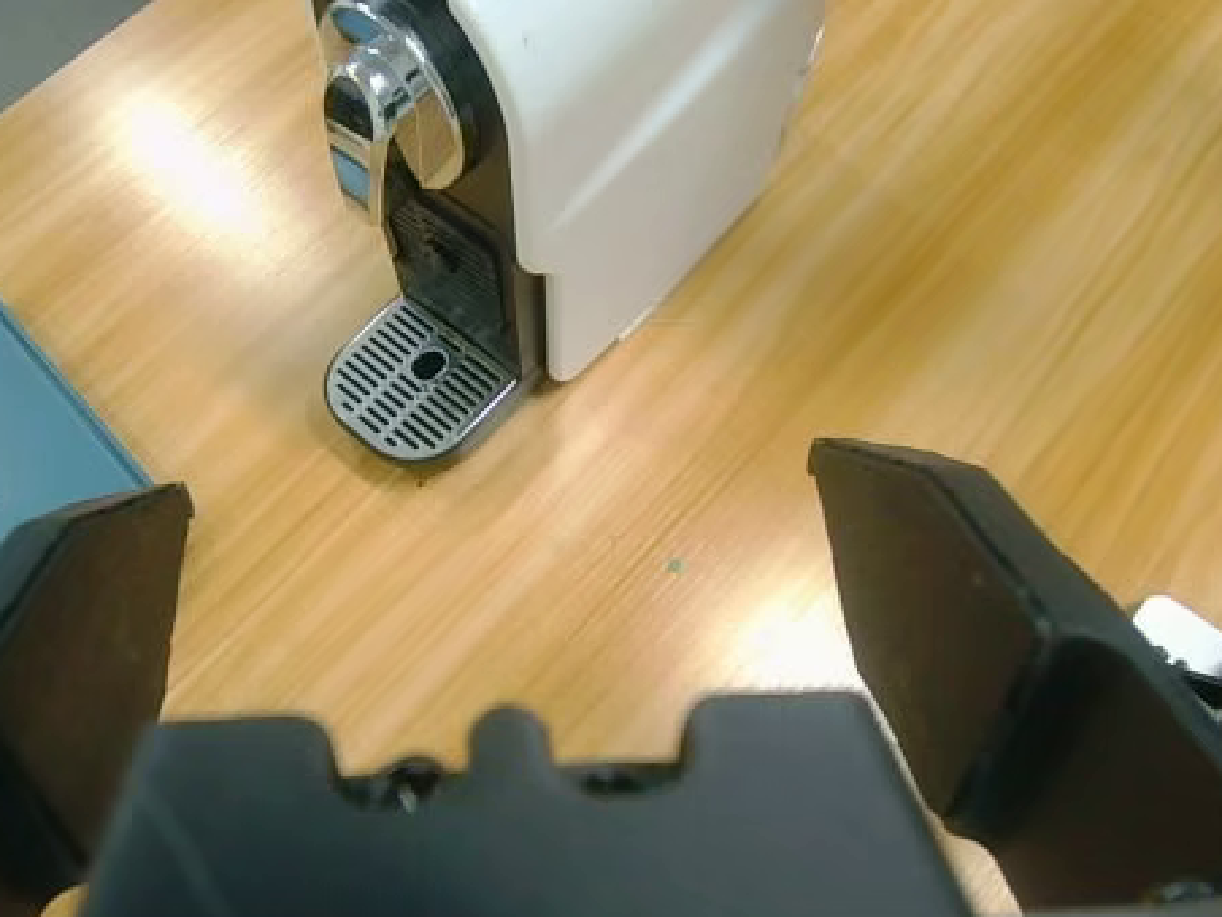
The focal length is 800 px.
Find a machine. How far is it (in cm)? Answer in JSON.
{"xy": [571, 31], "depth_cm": 24.7}
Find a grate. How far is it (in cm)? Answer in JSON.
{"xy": [414, 390], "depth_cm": 40.3}
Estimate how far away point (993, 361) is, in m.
0.41
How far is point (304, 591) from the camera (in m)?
0.39
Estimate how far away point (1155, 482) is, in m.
0.38
